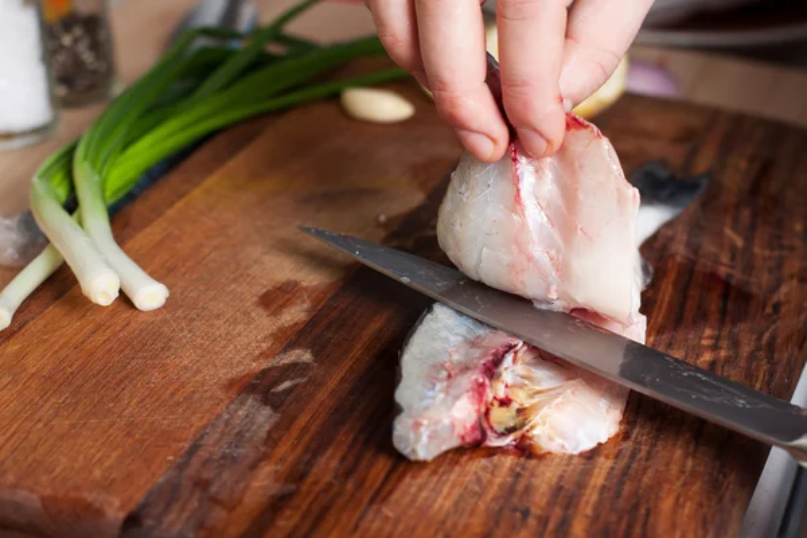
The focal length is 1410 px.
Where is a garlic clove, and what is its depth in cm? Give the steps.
Location: (375, 105)
Opposite edges: (342, 98), (413, 112)
Span in pixels = sqrt((413 - 342)**2 + (112 - 98)**2) = 72 px
Actual span ~ 3.4 cm
Depth = focal length * actual span / span in pixels = 1410 * 3.4 / 72 = 66.6 cm
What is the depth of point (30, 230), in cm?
57.2
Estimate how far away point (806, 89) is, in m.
0.773
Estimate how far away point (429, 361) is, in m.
0.474
